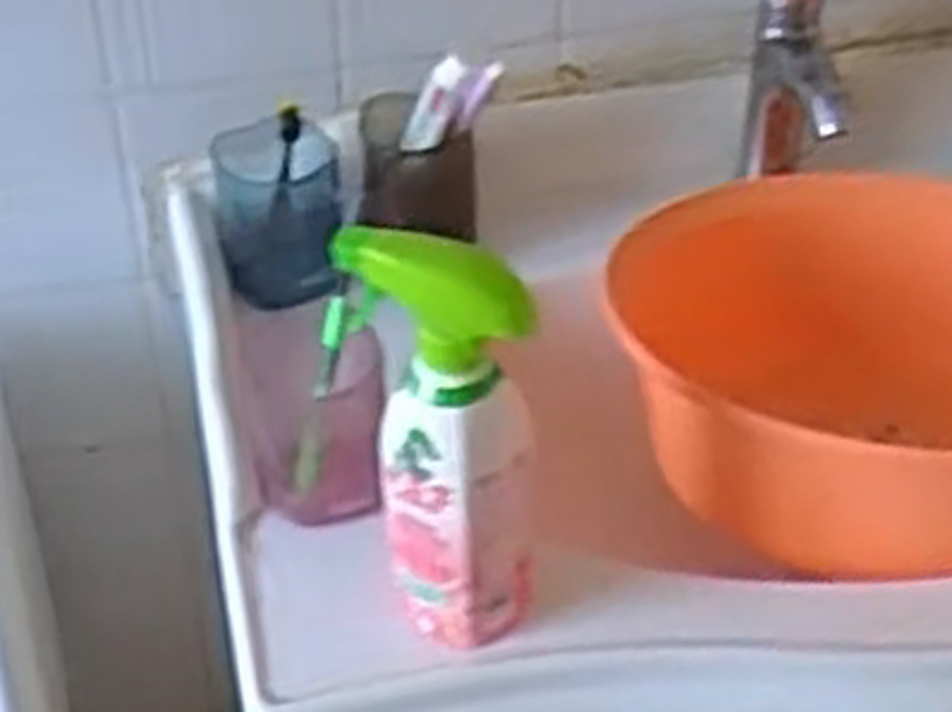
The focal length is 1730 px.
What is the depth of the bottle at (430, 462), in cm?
84.7
